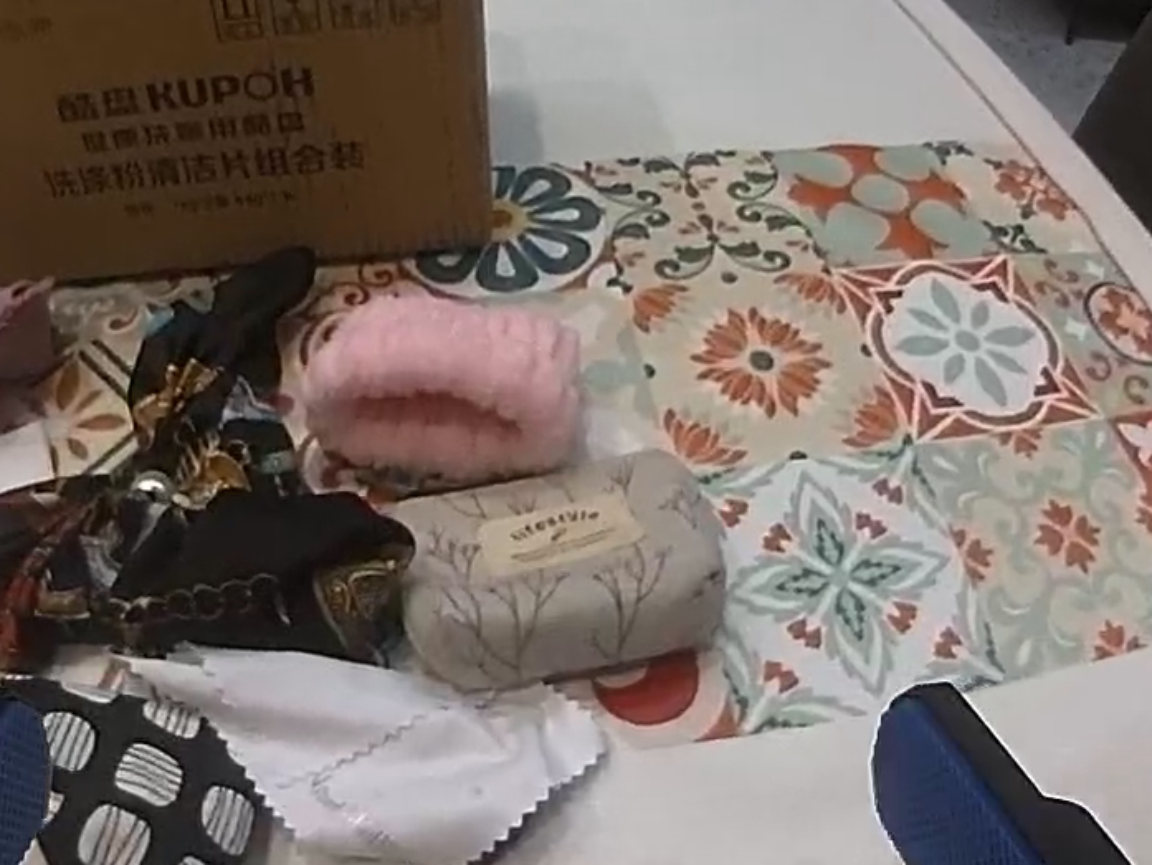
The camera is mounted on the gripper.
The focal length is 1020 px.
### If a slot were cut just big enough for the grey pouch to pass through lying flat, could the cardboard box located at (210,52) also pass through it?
no

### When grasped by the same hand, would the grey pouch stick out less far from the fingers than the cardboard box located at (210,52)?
yes

